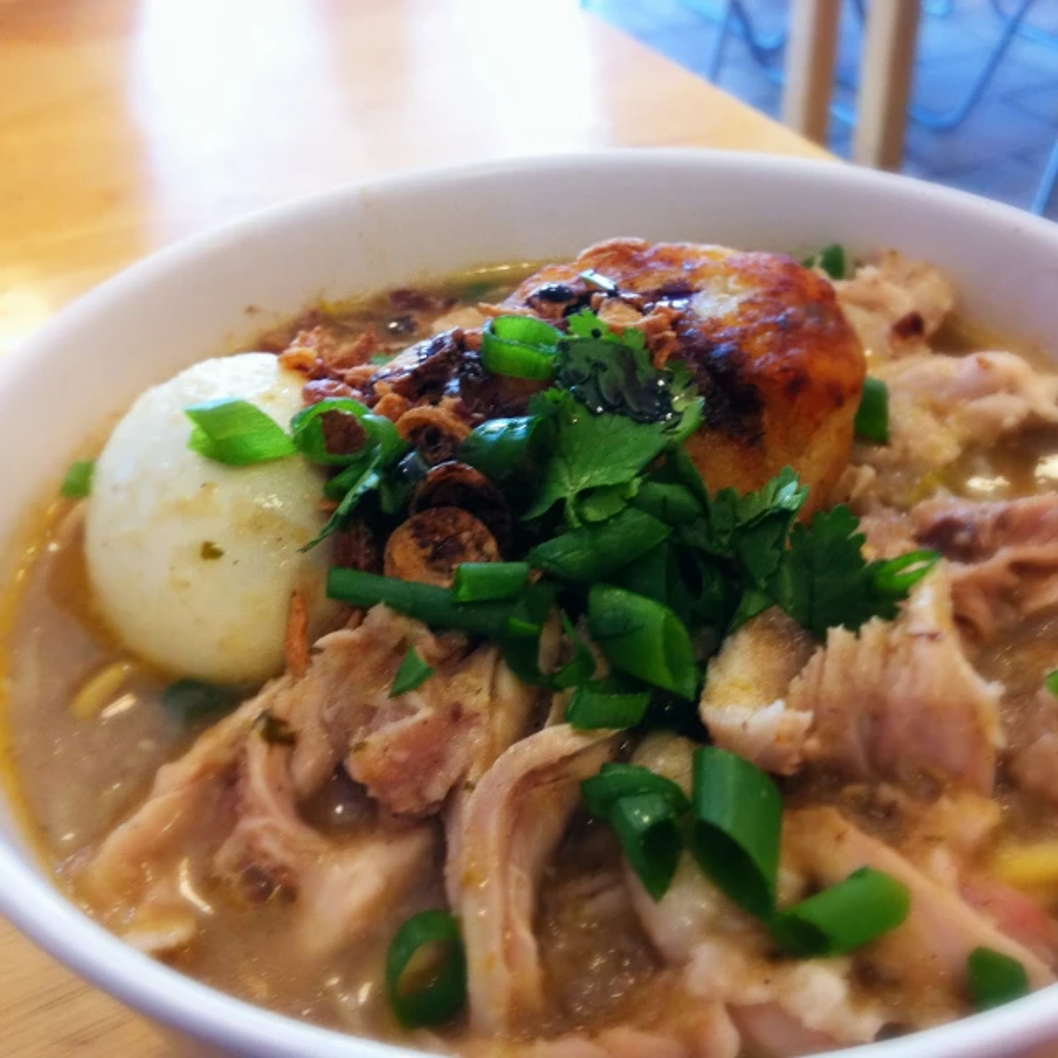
Q: How wide is the boiled egg at pixel (207, 531) from the gripper's point of view, in mm? Answer in a sentence.
A: The estimated width of the boiled egg at pixel (207, 531) is 46 mm.
Q: The chopped green onion at pixel (428, 604) — real length, in mm? Answer in a sentence.
A: Lengthwise, the chopped green onion at pixel (428, 604) comes in at around 30 mm.
Q: distance from camera to the boiled egg at pixel (207, 531), in mm? Answer in a sentence.
A: The boiled egg at pixel (207, 531) is at a depth of 243 mm.
